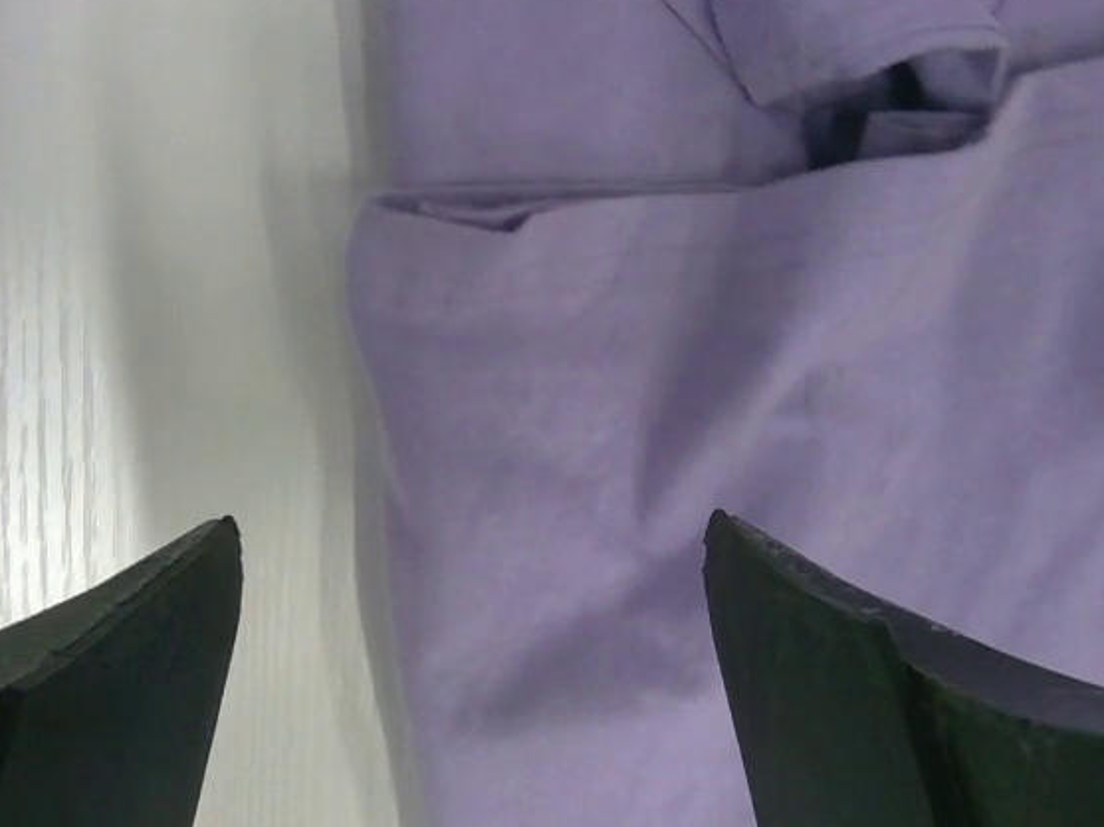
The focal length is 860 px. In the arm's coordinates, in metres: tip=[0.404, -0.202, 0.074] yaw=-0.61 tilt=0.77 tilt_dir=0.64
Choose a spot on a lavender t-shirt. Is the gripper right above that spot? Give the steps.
Lavender t-shirt: pixel (781, 411)
Going straight down, the gripper lands at: (411, 481)
Offset right in the picture ≈ 0.105 m
Offset up in the picture ≈ 0.011 m
Picture right, in the arm's axes = (cos(yaw), sin(yaw)) = (cos(-0.61), sin(-0.61)) = (0.820, -0.573)
Picture up, in the arm's axes = (-sin(yaw), cos(yaw)) = (0.573, 0.820)
Move = offset right × picture right + offset up × picture up = 0.105 × (0.820, -0.573) + 0.011 × (0.573, 0.820) = (0.092, -0.051) m
Goal = tip + move = (0.404, -0.202) + (0.092, -0.051) = (0.496, -0.253) m
Length of the move = √(0.092² + (-0.051)²) = 0.105 m
Lined up (within 0.02 m)? 0.105 ≥ 0.02, so no
